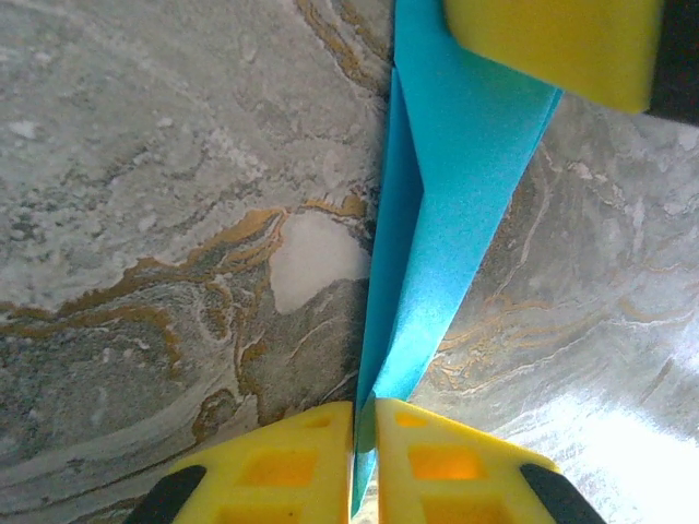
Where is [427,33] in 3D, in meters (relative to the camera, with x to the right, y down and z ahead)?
(0.014, -0.043, 0.079)

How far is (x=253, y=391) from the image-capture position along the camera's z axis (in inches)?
3.19

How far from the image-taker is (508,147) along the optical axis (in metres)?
0.093

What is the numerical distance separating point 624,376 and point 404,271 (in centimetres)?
10.7

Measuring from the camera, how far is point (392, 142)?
0.082 m

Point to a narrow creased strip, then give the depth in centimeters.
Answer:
(459, 186), 9.0 centimeters

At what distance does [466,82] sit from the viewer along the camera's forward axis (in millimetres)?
85

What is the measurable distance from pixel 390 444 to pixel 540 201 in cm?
7.1

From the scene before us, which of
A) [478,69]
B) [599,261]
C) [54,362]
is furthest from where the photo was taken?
[599,261]

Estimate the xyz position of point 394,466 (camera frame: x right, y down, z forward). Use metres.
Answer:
(0.006, 0.030, 0.063)

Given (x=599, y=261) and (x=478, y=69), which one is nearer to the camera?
(x=478, y=69)

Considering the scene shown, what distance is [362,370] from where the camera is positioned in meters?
0.090

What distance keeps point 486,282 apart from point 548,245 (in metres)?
0.023

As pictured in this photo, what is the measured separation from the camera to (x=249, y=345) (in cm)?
7.9

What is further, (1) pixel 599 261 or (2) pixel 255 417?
(1) pixel 599 261

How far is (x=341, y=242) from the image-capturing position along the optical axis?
8.3 centimetres

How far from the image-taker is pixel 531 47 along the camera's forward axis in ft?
0.216

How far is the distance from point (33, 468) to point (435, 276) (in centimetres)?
7.8
